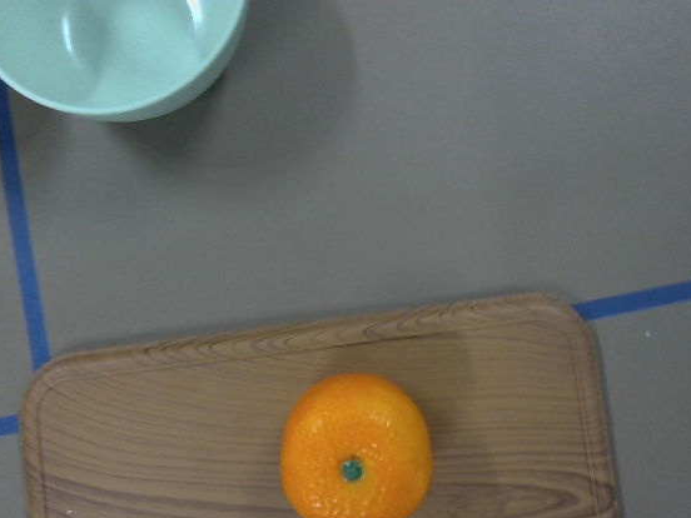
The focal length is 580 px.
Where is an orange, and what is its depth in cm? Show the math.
Location: (354, 443)
Endpoints: (281, 456), (431, 456)
Size in the image = 431 - 281 = 150 px
Real size ~ 6.5 cm
Distance = focal length * real size / size in the image = 580 * 6.5 / 150 = 25.1 cm
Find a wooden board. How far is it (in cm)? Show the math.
Location: (158, 501)
Endpoints: (29, 501), (606, 443)
Size in the image = sqrt((606 - 29)**2 + (501 - 443)**2) = 580 px
Real size ~ 29.2 cm
Distance = focal length * real size / size in the image = 580 * 29.2 / 580 = 29.2 cm
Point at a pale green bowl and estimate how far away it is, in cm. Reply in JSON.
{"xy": [97, 59], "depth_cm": 30.7}
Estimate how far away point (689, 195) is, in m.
0.31
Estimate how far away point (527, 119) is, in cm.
31.1
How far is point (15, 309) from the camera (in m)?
0.31
